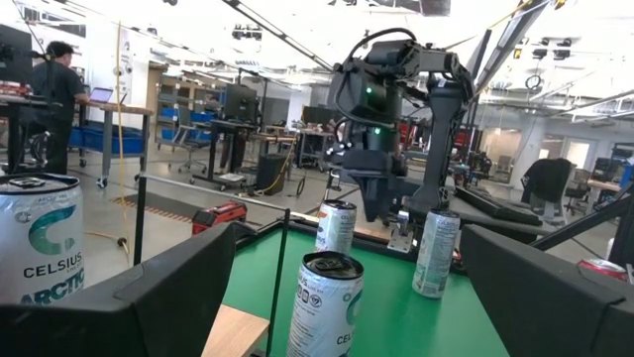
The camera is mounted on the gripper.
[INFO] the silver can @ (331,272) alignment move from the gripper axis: left: 0.001 m, down: 0.104 m
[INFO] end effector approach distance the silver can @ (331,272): 0.126 m
